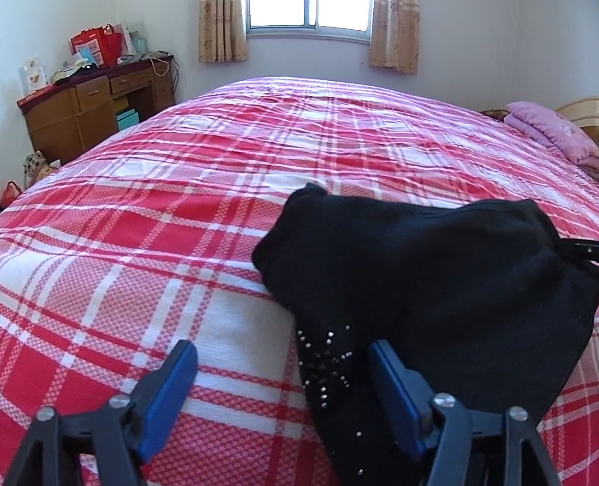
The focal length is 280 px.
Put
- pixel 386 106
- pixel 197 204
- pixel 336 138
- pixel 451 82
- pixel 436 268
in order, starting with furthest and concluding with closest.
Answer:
pixel 451 82 → pixel 386 106 → pixel 336 138 → pixel 197 204 → pixel 436 268

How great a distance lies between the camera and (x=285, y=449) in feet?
0.29

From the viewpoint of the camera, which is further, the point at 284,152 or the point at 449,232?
the point at 284,152

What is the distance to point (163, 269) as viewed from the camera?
0.478ft

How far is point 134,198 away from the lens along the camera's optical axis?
8.18 inches

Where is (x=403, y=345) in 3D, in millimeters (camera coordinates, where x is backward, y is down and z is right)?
(-107, 42, 44)

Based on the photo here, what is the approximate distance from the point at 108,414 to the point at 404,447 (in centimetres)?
8.5

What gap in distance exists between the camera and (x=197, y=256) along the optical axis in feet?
0.54

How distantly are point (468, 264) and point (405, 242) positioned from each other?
0.04 m

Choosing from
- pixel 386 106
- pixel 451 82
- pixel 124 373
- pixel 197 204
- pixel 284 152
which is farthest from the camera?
pixel 451 82

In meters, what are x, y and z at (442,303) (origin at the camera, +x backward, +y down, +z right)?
(-0.117, 0.027, 0.067)

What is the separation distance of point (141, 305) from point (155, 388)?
0.216 ft

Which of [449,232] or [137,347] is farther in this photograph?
[449,232]

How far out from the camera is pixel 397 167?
0.33 metres

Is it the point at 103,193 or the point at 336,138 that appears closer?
the point at 103,193

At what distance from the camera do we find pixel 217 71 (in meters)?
1.94

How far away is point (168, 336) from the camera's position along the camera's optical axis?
0.382 feet

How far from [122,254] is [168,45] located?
8.378 ft

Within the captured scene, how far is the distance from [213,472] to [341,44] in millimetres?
2370

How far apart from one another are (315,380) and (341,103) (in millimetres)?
688

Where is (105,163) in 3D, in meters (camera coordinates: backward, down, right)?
(-0.265, -0.100, -0.224)

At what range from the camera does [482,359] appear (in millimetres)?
98

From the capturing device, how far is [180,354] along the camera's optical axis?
9.2 centimetres
